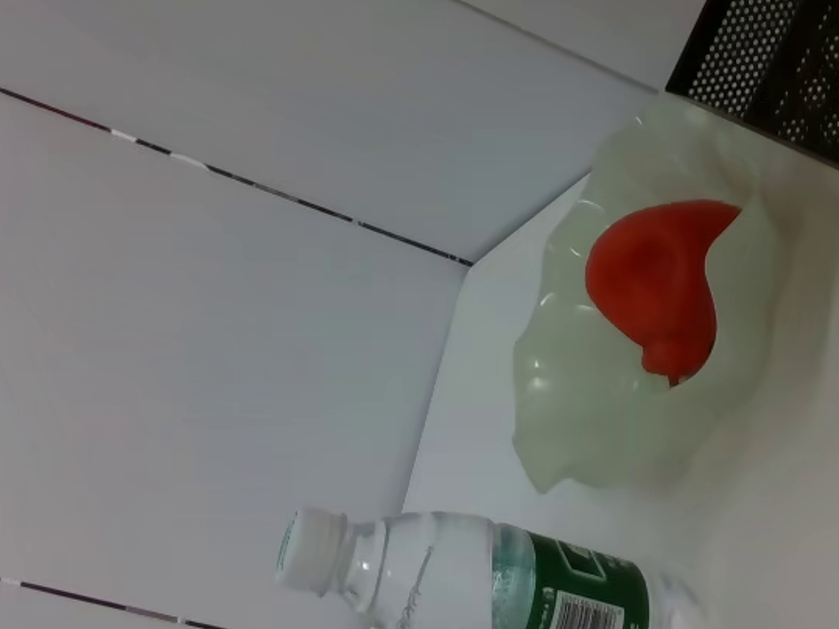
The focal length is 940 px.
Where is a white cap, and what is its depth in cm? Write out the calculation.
Pixel: (313, 534)
Endpoints: (299, 589), (322, 510)
Size in the image = sqrt((322 - 299)**2 + (589 - 510)**2) = 82 px
Real size ~ 3.1 cm
Distance from the camera = focal length * real size / size in the image = 940 * 3.1 / 82 = 35.5 cm
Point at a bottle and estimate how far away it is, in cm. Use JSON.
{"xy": [480, 593], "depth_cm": 37.4}
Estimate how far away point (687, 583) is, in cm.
42.5
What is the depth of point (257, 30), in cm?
64.8
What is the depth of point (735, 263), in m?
0.382
